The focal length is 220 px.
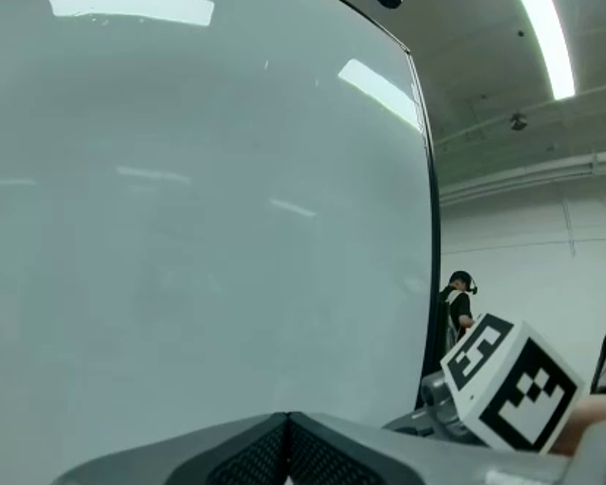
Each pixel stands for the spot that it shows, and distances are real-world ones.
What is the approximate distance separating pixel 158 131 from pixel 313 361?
0.788ft

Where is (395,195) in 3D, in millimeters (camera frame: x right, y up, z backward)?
(121, 64, -289)

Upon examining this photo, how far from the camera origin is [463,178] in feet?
9.23

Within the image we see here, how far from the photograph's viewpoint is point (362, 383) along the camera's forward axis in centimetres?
20.9

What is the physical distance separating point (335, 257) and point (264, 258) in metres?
0.08

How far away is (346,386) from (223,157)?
0.25 m

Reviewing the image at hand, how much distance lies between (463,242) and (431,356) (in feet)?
10.22

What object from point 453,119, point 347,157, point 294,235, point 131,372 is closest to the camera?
point 131,372

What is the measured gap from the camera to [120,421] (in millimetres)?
92

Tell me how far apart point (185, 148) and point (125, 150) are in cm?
4.7

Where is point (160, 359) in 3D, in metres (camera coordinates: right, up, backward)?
(-0.101, -0.079, -0.121)

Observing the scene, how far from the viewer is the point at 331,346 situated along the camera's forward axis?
19.8cm

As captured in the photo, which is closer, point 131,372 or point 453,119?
point 131,372

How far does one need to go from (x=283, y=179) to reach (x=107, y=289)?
0.552 feet

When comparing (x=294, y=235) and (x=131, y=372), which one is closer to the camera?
(x=131, y=372)

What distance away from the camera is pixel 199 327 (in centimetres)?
14.2

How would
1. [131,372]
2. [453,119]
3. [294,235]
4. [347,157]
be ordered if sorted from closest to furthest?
[131,372], [294,235], [347,157], [453,119]

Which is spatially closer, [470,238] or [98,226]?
[98,226]

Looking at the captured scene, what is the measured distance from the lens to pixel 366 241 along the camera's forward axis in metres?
0.25

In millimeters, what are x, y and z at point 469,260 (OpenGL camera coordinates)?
(2157, -129, -2580)

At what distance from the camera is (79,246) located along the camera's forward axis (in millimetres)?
109

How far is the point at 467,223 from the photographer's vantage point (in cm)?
272.9

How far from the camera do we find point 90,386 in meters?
0.09
